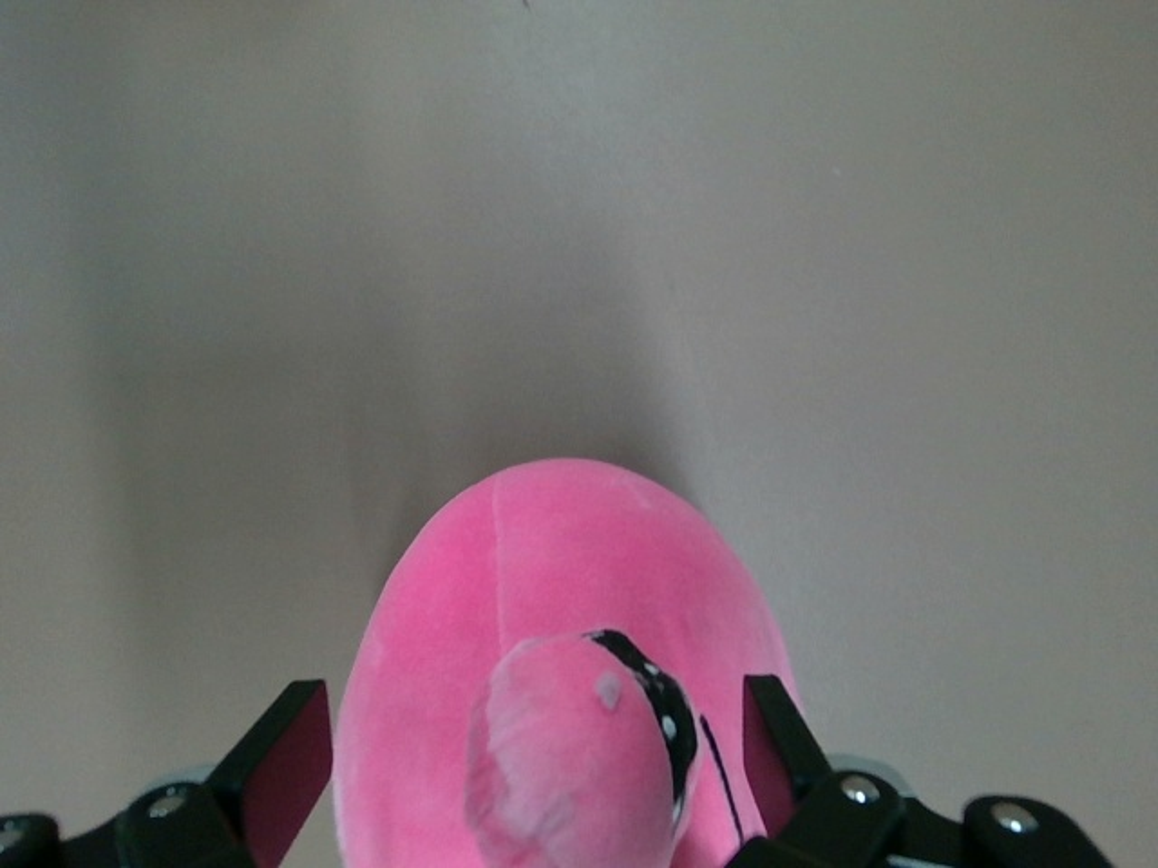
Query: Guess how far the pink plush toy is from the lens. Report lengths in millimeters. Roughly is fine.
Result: Approx. 181 millimeters
